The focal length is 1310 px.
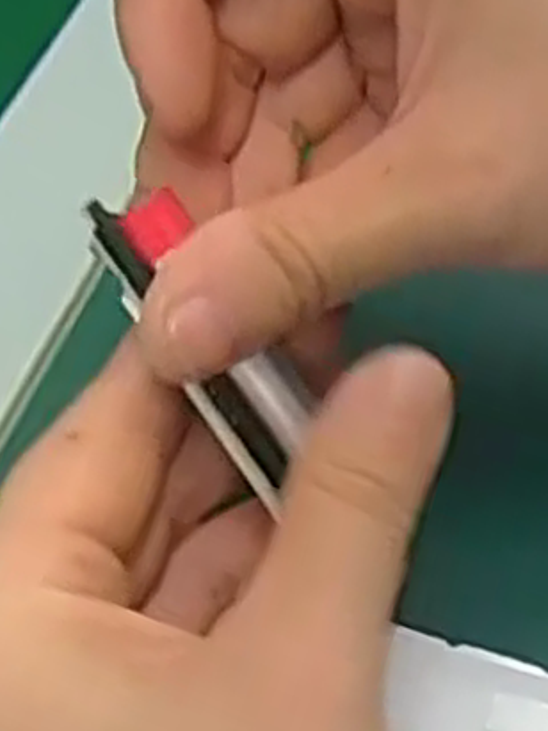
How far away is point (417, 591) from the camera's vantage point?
234 millimetres

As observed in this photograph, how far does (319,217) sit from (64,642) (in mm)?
69

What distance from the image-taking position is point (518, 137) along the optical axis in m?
0.185

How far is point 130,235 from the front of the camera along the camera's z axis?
0.649ft

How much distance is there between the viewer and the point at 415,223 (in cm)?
18.7

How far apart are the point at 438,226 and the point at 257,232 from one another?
0.026 meters

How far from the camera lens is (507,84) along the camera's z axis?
0.185 m

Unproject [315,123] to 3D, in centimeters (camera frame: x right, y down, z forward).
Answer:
(0.7, -4.1, 22.5)

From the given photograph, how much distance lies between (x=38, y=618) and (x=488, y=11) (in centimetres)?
10.3

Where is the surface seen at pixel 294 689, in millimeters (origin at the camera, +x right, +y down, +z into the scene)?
(3, 39, 159)

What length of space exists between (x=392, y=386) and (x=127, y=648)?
0.052 meters

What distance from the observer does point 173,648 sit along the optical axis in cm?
16.9

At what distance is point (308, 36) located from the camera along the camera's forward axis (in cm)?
21.6

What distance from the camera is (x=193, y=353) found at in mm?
185

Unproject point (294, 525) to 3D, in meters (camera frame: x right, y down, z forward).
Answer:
(0.003, 0.021, 0.175)

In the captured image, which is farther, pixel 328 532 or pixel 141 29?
pixel 141 29

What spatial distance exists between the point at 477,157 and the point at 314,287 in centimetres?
3.0

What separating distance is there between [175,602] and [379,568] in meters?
0.051

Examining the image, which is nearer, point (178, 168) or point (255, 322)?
point (255, 322)

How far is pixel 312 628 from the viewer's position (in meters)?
0.165
